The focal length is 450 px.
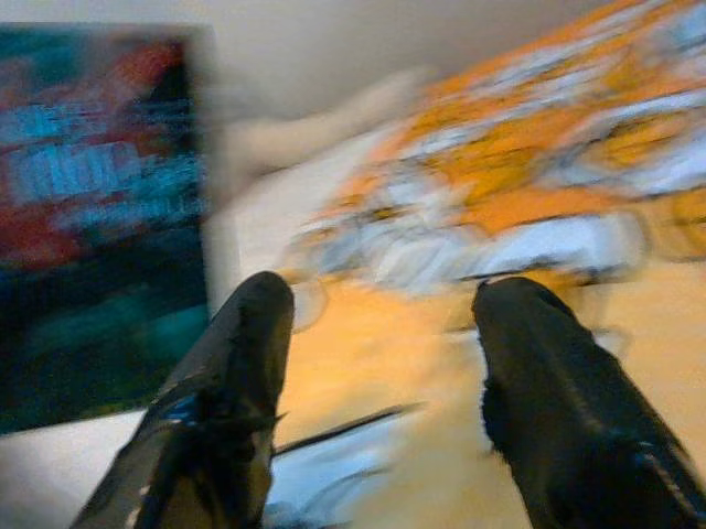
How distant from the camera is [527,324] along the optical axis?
0.078 metres

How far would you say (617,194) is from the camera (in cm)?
40.6

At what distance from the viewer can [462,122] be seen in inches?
34.20

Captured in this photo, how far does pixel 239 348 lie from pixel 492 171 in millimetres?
582

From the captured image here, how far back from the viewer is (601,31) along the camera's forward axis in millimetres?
857

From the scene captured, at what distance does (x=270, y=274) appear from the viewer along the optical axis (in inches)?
4.05

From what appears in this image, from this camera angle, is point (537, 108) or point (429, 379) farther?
point (537, 108)

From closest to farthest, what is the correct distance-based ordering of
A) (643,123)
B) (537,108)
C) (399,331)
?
(399,331), (643,123), (537,108)

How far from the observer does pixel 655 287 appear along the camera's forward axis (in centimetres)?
29.9

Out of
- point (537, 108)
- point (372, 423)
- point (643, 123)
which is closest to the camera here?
point (372, 423)

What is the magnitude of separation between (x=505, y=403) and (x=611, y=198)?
15.39 inches

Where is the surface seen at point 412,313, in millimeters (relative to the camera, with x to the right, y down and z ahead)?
(53, 47, 411)

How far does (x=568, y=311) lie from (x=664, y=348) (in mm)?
232

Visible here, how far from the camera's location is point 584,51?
32.54 inches

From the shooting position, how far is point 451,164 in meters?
0.712

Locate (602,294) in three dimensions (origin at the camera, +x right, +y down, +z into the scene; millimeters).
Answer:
(177, 23, 319)

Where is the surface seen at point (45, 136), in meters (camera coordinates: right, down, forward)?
(-0.145, -0.059, 0.211)

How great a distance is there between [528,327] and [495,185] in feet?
1.692

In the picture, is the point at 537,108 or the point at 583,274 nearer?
the point at 583,274

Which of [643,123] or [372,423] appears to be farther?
[643,123]

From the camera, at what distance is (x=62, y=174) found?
0.215 m

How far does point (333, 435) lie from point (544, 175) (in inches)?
14.82

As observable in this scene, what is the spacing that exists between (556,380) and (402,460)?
0.243m
